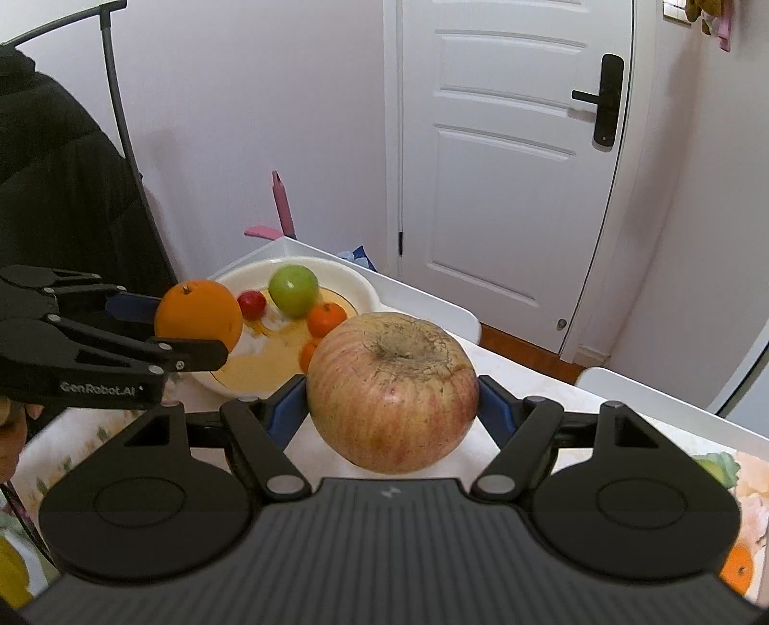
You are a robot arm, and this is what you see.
For reaching the bowl at x=337, y=279, does the large apple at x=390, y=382 go up or down in the picture? -> up
In the image, is the green fruit at x=292, y=285 down or up with respect to the large apple? -> up
In this wrist-camera image, is the large apple closer to the camera than the green fruit at x=292, y=285 or farther from it? -> closer
Looking at the gripper camera image, is the green fruit at x=292, y=285 wider than 0.03 meters? -> yes
The bowl at x=337, y=279 stays put; to reach it, must the large apple move farther from the camera or closer to it? -> farther
